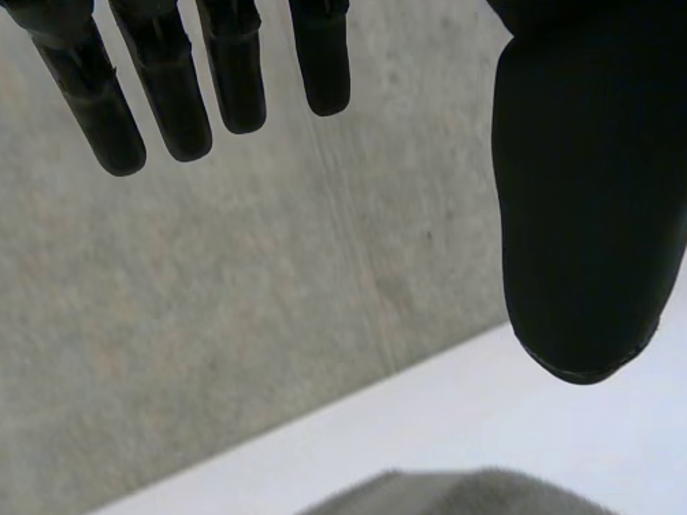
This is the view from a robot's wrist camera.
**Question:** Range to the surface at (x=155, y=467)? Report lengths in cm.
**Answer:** 58.3 cm.

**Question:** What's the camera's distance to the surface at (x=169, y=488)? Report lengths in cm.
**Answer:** 56.1 cm or so.

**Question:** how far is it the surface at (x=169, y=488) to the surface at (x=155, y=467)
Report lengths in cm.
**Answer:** roughly 3.4 cm

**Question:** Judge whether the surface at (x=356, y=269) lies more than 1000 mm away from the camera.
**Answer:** No.

